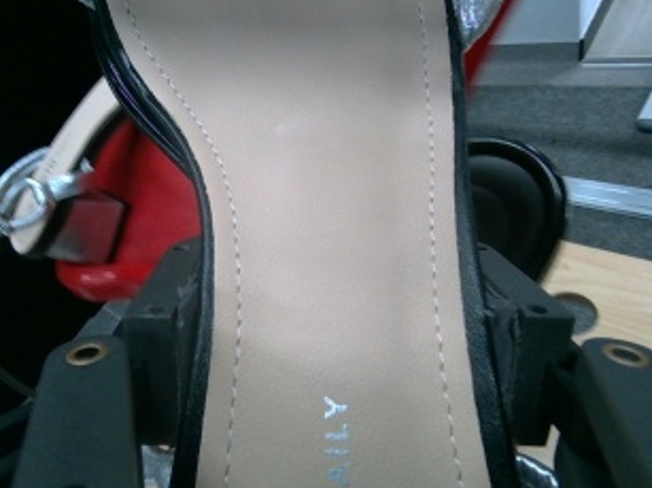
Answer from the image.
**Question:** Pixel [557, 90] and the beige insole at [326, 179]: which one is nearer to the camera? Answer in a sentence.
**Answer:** When pixel [557, 90] and the beige insole at [326, 179] are compared by distance to the camera, the closer is the beige insole at [326, 179].

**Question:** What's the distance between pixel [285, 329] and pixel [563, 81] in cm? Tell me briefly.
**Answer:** distance from pixel [285, 329] to pixel [563, 81] is roughly 180.6 cm

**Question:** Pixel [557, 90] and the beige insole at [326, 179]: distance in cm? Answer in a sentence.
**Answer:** The beige insole at [326, 179] lies at a distance from pixel [557, 90] of about 175.8 cm.

